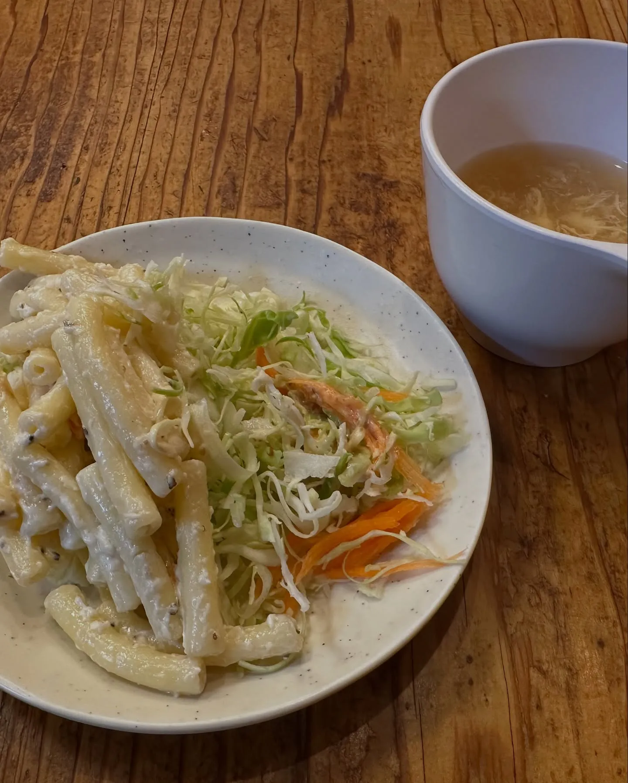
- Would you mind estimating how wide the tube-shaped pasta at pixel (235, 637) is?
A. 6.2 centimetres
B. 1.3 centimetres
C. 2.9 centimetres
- B.
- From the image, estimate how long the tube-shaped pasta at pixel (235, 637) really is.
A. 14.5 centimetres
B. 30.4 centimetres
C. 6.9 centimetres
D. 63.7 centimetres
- C.
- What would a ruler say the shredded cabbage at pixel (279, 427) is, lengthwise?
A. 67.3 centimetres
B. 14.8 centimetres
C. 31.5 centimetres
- B.
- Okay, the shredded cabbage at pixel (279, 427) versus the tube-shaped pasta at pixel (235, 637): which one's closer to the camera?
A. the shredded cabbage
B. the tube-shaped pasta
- B.
